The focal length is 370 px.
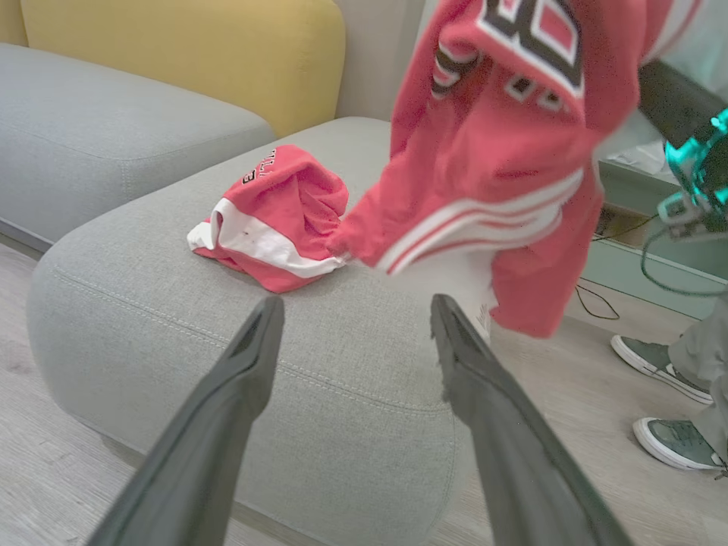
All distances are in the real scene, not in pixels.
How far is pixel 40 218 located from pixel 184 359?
25.65 inches

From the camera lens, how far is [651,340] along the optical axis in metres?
1.171

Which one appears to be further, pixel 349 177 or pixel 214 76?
pixel 214 76

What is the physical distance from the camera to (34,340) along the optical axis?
0.448 m

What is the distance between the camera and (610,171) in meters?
1.293

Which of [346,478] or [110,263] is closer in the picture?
[346,478]

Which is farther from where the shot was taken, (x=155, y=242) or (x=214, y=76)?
(x=214, y=76)

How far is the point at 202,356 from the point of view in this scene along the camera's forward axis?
369mm

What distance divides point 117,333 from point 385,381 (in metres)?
0.282

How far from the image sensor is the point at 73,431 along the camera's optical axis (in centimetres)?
58.6

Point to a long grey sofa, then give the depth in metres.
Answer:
(36,114), 0.726 metres

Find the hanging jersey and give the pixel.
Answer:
[491,152]

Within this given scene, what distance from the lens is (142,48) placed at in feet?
3.818

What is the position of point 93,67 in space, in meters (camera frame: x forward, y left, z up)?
(1.075, 0.818, 0.620)

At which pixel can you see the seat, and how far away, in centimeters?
(338, 395), 35.6 centimeters

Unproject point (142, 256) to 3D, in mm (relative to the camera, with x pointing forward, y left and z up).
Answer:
(424, 254, 19)

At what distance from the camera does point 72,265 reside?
1.361ft

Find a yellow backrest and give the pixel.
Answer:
(187, 45)

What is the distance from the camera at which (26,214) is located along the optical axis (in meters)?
0.763

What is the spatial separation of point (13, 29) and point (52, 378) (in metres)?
1.587

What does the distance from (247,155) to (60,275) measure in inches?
16.43
